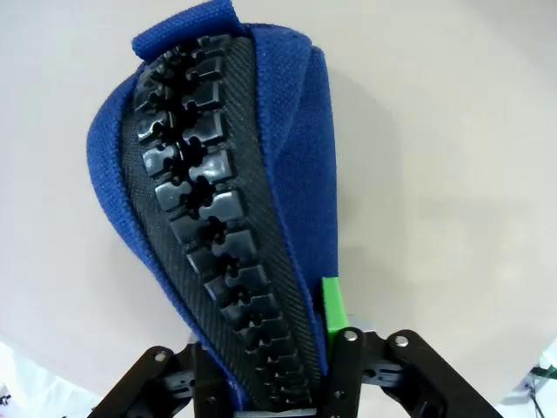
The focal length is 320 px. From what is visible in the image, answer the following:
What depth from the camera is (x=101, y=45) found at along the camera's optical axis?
0.127 m

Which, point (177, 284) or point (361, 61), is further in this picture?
point (361, 61)

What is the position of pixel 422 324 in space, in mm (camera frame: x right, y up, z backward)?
(102, -79, -199)

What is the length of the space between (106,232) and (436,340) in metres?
0.240

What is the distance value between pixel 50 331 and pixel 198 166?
0.751 ft

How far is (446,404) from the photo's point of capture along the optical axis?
7.8cm

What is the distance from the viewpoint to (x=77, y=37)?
0.407 feet

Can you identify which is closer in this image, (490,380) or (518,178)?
(518,178)

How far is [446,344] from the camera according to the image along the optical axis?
0.692 feet

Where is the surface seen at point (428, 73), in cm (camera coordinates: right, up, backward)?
(7.8, 7.3, -14.0)

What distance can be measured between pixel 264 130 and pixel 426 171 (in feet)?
0.392

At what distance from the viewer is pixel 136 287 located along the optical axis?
0.584ft

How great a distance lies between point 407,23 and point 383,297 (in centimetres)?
16.0

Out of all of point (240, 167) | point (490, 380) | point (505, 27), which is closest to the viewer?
point (240, 167)

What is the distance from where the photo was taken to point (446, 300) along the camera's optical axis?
19.3 centimetres

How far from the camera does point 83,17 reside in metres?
0.120

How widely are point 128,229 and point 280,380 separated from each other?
59mm

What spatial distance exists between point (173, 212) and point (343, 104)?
10.6 cm

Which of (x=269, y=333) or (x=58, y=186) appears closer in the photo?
(x=269, y=333)

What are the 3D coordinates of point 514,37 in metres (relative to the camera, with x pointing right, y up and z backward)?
(0.143, 0.107, -0.130)

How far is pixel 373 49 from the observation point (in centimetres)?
13.6

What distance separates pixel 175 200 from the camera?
73 millimetres

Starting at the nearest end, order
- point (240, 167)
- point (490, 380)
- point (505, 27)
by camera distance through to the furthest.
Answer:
point (240, 167) < point (505, 27) < point (490, 380)
